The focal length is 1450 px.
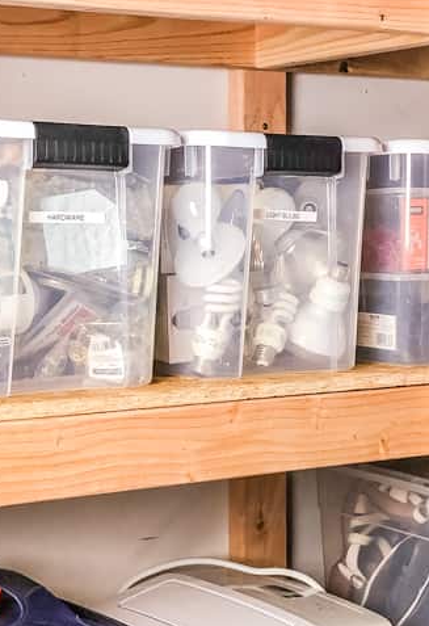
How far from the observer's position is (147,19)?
85.2 inches

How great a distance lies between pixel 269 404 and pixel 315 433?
0.26 feet

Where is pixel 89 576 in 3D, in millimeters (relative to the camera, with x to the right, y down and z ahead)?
(-190, 403, 2213)

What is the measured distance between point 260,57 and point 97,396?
0.85m

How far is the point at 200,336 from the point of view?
1.75m

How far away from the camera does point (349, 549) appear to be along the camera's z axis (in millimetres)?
2184

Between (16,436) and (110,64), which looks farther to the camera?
(110,64)

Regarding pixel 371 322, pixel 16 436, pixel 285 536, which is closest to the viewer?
pixel 16 436

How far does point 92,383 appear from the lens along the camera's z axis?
1658 mm

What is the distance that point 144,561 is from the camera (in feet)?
7.46

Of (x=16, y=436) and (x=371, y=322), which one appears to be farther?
(x=371, y=322)

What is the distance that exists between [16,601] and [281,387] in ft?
1.31

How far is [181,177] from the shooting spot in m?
1.72

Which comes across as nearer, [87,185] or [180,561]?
[87,185]

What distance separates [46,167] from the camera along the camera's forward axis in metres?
1.59

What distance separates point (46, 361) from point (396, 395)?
1.49ft

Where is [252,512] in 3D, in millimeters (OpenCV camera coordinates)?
(62, 324, 2351)

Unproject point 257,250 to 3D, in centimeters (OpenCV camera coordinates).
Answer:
(5, -8, 177)

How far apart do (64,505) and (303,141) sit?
72cm

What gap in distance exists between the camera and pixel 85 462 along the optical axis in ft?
5.17

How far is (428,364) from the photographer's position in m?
1.92

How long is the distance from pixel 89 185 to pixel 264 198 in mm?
239

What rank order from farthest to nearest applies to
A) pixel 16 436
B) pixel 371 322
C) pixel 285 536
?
pixel 285 536 > pixel 371 322 > pixel 16 436
